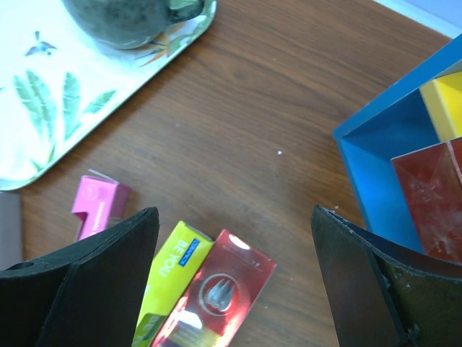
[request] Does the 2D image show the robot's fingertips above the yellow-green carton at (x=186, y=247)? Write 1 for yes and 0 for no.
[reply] 1
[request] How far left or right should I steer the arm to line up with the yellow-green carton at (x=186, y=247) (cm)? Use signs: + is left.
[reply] +3.6
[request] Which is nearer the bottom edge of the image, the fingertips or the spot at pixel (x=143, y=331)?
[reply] the spot at pixel (x=143, y=331)
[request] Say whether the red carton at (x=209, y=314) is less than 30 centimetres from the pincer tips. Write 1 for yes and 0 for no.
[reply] 1
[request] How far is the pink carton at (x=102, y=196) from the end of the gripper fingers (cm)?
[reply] 15.2
